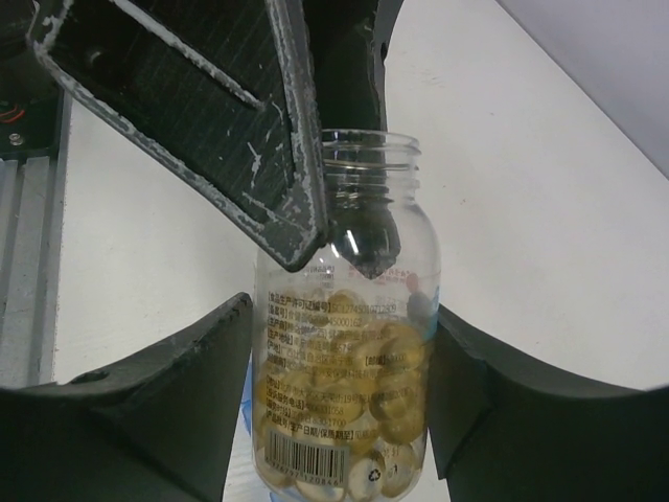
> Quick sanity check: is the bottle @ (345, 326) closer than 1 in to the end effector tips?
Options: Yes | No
No
